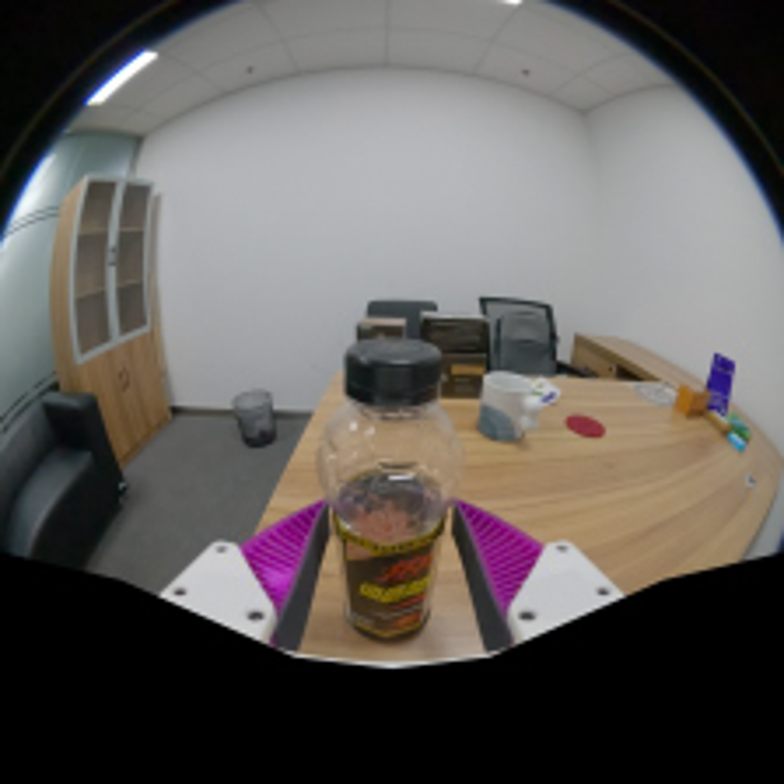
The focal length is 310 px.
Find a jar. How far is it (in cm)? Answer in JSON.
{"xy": [390, 460], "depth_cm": 10.8}
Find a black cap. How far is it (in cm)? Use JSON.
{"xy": [383, 372], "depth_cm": 10.2}
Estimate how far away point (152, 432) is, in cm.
169.3
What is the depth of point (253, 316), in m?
1.807
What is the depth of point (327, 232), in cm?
163.3
